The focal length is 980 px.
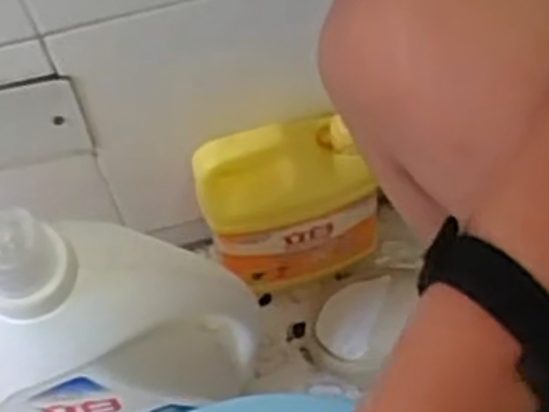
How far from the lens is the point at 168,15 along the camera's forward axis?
2.196 ft

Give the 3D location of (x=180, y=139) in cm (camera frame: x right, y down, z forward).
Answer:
(-7.8, -5.4, 80.8)

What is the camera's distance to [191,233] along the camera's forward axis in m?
0.934

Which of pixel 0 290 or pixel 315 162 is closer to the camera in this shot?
pixel 0 290

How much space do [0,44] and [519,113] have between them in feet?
1.220

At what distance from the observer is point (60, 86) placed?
0.701 metres

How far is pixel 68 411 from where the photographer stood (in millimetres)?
724

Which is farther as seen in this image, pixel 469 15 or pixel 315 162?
pixel 315 162

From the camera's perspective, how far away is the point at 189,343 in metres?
0.750

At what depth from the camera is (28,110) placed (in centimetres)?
71.6

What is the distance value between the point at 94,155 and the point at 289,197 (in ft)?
0.525

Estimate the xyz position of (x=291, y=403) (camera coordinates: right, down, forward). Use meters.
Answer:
(0.010, 0.122, 0.610)

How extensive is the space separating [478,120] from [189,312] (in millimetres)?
313

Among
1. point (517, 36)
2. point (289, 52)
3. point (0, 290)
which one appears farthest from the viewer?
point (289, 52)

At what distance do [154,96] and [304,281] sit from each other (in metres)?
0.258

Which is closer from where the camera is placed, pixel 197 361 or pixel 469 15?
pixel 469 15

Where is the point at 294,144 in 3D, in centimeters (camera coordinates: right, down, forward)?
(1.6, -4.8, 77.1)

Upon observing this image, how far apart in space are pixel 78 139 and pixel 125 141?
4.0 cm

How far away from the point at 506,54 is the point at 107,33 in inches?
13.05

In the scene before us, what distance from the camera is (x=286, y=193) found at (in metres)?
0.780

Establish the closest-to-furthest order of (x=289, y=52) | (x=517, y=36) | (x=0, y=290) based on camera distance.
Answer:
(x=517, y=36) → (x=0, y=290) → (x=289, y=52)

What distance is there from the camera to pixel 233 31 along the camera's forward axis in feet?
2.317

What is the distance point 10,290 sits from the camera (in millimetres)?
597
